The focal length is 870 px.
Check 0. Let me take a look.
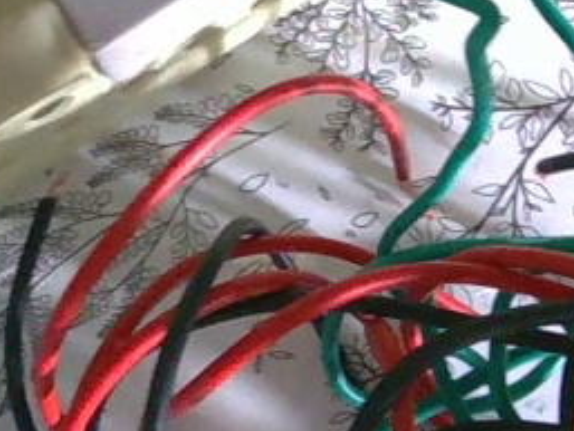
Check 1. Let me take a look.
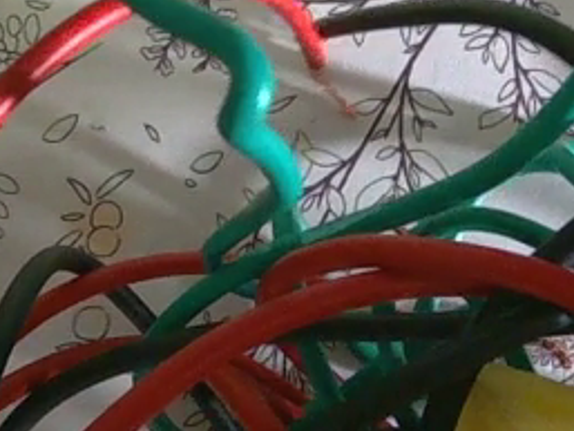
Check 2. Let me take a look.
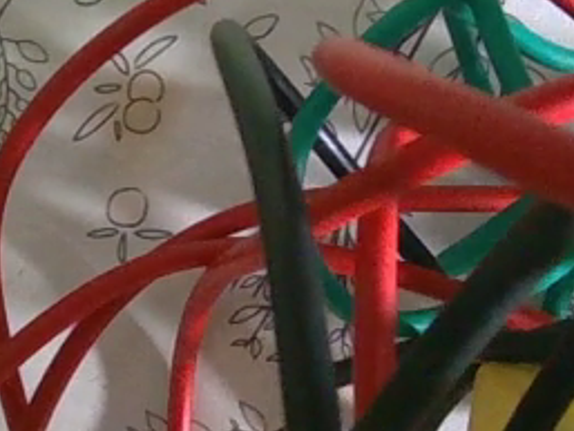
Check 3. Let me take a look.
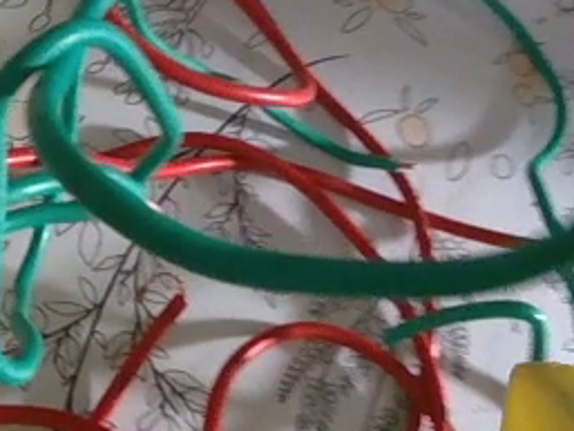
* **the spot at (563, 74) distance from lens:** 23 centimetres.
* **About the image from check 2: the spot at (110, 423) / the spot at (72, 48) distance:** 5 centimetres.
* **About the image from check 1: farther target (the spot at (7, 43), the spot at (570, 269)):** The spot at (7, 43).
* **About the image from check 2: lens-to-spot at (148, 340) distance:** 12 centimetres.
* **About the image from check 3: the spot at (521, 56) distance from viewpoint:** 22 centimetres.
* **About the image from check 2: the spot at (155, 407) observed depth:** 12 centimetres.
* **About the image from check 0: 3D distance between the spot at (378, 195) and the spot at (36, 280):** 7 centimetres.
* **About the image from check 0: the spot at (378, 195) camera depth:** 18 centimetres.
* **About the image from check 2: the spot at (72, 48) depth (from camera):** 12 centimetres.
